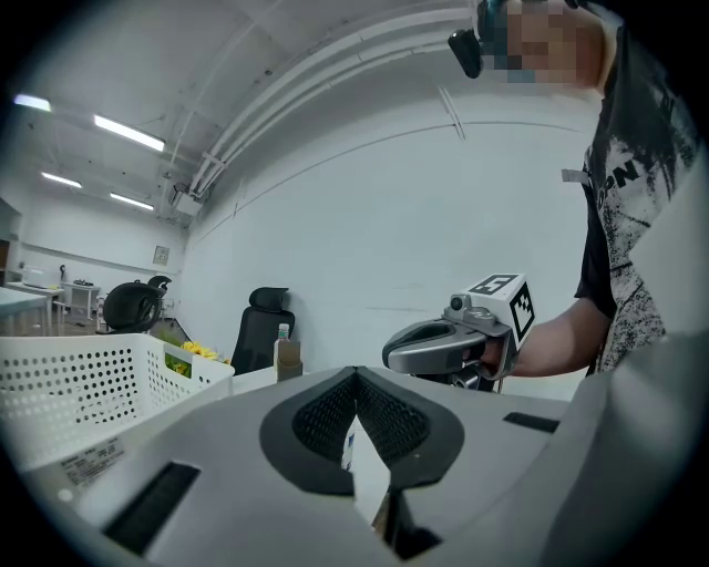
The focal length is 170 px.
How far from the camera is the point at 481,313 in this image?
16.6 centimetres

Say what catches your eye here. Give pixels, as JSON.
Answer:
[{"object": "basket", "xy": [79, 388]}]

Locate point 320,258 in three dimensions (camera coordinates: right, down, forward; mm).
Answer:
(-211, -171, 1044)

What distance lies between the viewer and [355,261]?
36.24 inches

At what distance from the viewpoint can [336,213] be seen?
1.034 metres

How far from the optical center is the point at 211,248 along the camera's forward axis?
2.247m

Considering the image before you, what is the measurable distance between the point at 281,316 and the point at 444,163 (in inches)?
51.25

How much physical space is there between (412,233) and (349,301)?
1.589 ft

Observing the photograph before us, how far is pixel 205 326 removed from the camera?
203.9 cm

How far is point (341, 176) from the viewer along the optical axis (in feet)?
3.470

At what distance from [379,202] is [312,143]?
3.645 feet

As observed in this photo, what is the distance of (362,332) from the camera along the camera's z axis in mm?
842

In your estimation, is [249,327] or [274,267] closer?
[249,327]

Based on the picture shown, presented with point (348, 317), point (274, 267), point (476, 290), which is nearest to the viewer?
point (476, 290)

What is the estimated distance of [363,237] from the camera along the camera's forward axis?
0.913m

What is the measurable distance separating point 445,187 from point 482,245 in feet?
1.147

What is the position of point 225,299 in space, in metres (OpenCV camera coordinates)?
(-1.516, 0.166, 1.698)

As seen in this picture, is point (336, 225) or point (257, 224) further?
point (257, 224)
